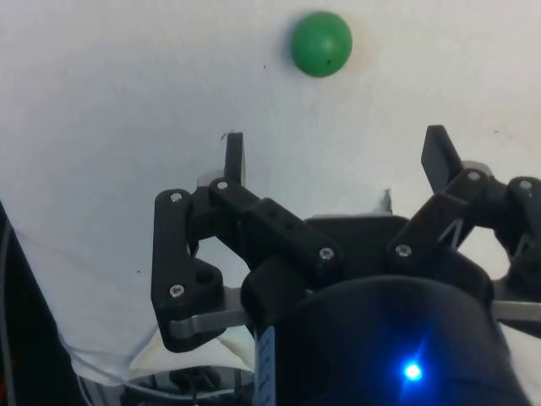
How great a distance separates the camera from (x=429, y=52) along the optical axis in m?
0.39

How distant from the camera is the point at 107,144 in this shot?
1.507ft

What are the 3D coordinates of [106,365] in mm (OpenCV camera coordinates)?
(-224, 208, 701)

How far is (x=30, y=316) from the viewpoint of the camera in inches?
25.09

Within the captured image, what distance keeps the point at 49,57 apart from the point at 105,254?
22.5 centimetres

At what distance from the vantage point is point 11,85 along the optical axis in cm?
42.4

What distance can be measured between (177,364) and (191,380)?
4.4 cm

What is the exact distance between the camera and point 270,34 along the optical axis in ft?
1.26

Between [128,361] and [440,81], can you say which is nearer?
[440,81]

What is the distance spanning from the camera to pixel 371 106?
0.42 m

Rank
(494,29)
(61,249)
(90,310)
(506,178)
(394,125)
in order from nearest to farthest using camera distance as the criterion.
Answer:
(494,29)
(394,125)
(506,178)
(61,249)
(90,310)

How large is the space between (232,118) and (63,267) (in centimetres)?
28.1

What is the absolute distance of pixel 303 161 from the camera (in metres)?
0.46

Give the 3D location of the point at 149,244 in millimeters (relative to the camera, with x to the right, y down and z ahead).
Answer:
(-130, 35, 544)

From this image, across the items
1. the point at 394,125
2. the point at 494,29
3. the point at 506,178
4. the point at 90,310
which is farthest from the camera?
the point at 90,310

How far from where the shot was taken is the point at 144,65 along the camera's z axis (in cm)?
40.7

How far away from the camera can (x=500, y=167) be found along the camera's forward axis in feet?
1.49

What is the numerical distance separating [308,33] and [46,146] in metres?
0.26

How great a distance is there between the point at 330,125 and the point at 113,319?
1.238 feet

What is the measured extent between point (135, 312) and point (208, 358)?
111 mm

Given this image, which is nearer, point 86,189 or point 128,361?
point 86,189

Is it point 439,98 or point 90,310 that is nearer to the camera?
point 439,98

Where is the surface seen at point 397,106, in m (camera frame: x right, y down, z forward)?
(0.102, -0.086, 0.420)
